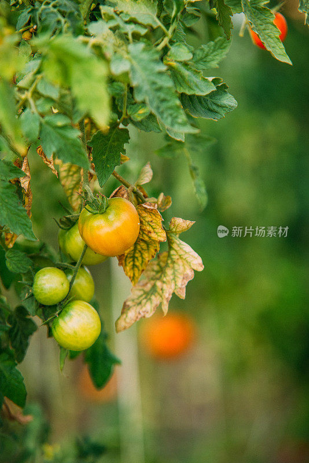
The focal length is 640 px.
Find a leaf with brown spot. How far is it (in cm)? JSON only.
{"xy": [162, 279], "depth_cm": 69.0}
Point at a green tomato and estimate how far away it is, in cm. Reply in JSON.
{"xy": [76, 326], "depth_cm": 63.7}
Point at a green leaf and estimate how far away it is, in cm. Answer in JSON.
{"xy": [79, 74], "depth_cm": 47.8}
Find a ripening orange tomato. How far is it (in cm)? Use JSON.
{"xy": [110, 227], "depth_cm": 61.6}
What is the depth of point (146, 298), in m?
0.69
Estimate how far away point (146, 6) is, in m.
0.58
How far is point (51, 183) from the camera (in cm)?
97.7
